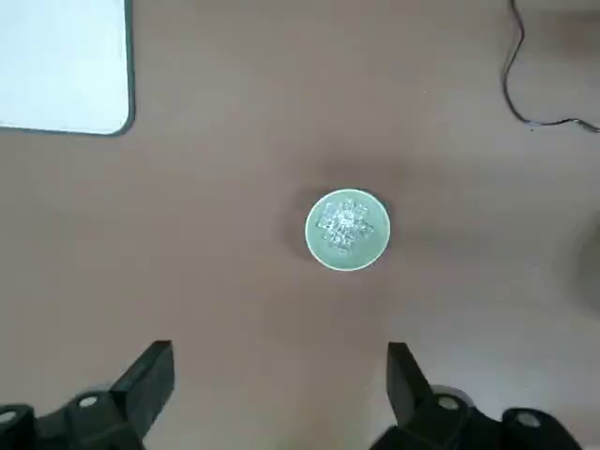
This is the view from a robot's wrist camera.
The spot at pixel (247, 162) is 0 millimetres above the table.
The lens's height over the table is 554 millimetres.
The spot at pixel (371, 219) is 38 millimetres above the table.
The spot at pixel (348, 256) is 47 millimetres above the table.
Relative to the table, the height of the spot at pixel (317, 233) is 33 millimetres.
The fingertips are 415 millimetres off the table.
